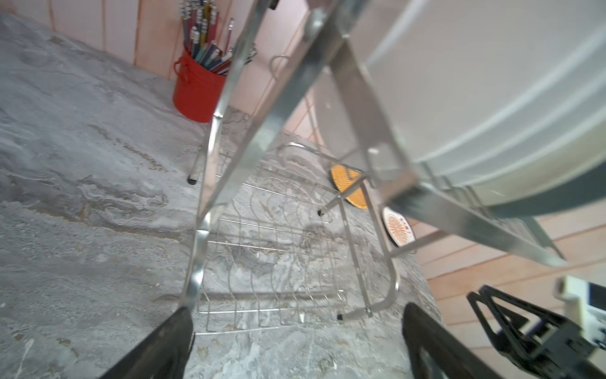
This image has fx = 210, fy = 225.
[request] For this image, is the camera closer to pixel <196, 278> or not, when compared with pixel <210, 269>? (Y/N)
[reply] Y.
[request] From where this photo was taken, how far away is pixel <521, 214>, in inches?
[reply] Approx. 5.0 inches.
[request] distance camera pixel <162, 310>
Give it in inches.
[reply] Approx. 10.7 inches.
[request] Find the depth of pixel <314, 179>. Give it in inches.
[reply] Approx. 24.3 inches.
